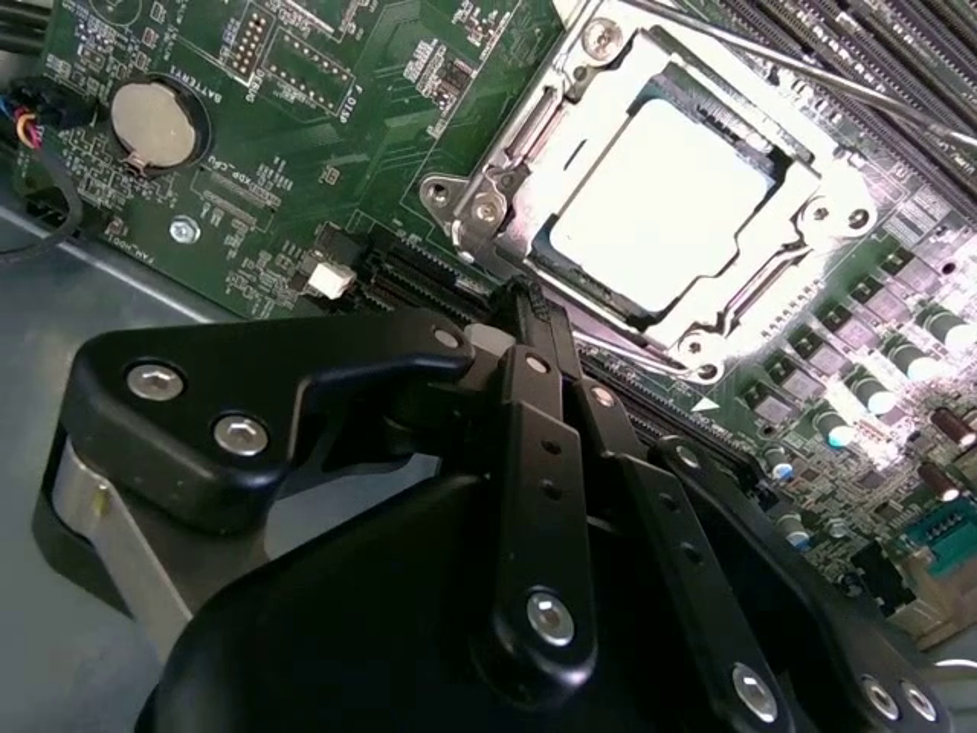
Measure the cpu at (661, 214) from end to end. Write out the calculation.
True size ≈ 4.4 cm
Edge pixels: (609, 286), (719, 137)
Size in the image = sqrt((719 - 609)^2 + (286 - 137)^2) = 185 px
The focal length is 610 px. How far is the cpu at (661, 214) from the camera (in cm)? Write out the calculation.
Distance from the camera = focal length * true size / size in the image = 610 * 4.4 / 185 = 14.5 cm
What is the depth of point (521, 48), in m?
0.140
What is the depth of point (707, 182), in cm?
14.7
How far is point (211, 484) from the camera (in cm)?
6.8
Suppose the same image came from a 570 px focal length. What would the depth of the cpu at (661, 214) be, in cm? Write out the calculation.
Distance from the camera = focal length * true size / size in the image = 570 * 4.4 / 185 = 13.6 cm
